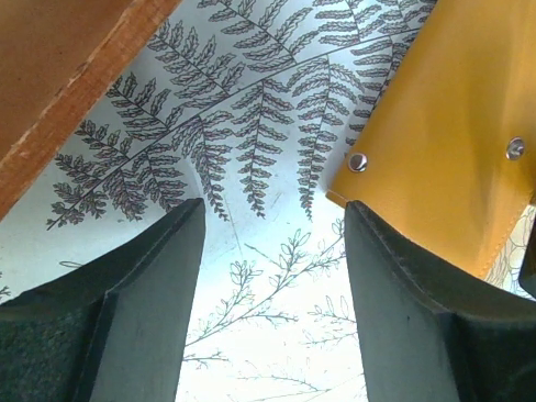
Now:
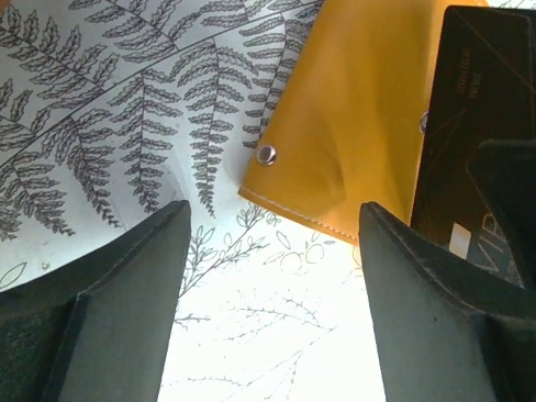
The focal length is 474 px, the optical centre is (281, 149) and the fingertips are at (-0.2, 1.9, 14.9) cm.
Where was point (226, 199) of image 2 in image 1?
[323, 205]
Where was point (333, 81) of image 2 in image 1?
[427, 101]
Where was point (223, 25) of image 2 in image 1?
[337, 44]
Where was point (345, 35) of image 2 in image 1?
[441, 58]
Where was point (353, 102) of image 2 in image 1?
[445, 121]
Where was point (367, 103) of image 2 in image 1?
[458, 123]
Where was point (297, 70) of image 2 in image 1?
[393, 88]
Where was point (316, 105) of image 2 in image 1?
[409, 122]
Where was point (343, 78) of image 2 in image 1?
[437, 98]
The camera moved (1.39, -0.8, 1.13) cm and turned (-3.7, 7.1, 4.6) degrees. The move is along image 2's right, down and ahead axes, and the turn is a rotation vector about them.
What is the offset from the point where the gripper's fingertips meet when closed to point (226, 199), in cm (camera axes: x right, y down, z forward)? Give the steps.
In image 1: (323, 205)
Lens distortion: small
With the camera's turn undone = (323, 205) rotated by (3.7, -7.1, -4.6) degrees = (267, 173)
Disparity in x = 267 − 226 = 41 px
Pixels from centre = 267 − 281 = -14 px
Depth = (focal length × move right − pixels from centre × move ahead) ÷ disparity = (474 × 1.39 − (-14) × 1.13) ÷ 41 = (658.86 − (-15.82)) ÷ 41 = 674.68 ÷ 41 = 16.5 cm
Right of the camera = (x − centre x) × depth ÷ focal length = (226 − 281) × 16.5 ÷ 474 = -1.9 cm
Down from the camera = (y − centre y) × depth ÷ focal length = (199 − 149) × 16.5 ÷ 474 = 1.7 cm
From the fingertips = (right, down, depth) − fingertips = (-1.9, 1.7, 16.5) − (-0.2, 1.9, 14.9) = (-1.7, -0.2, 1.6) cm
If I closed now, would that point be between the fingertips? maybe
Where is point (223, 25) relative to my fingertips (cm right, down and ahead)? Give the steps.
In image 1: (337, 44)
Lens distortion: small
With the camera's turn undone = (337, 44) rotated by (3.7, -7.1, -4.6) degrees = (269, 10)
Disparity in x = 269 − 223 = 46 px
Pixels from centre = 269 − 281 = -12 px
Depth = (focal length × move right − pixels from centre × move ahead) ÷ disparity = (474 × 1.39 − (-12) × 1.13) ÷ 46 = (658.86 − (-13.56)) ÷ 46 = 672.42 ÷ 46 = 14.6 cm
Right of the camera = (x − centre x) × depth ÷ focal length = (223 − 281) × 14.6 ÷ 474 = -1.8 cm
Down from the camera = (y − centre y) × depth ÷ focal length = (25 − 149) × 14.6 ÷ 474 = -3.8 cm
From the fingertips = (right, down, depth) − fingertips = (-1.8, -3.8, 14.6) − (-0.2, 1.9, 14.9) = (-1.6, -5.7, -0.3) cm
If I closed now, would that point be between the fingertips? no
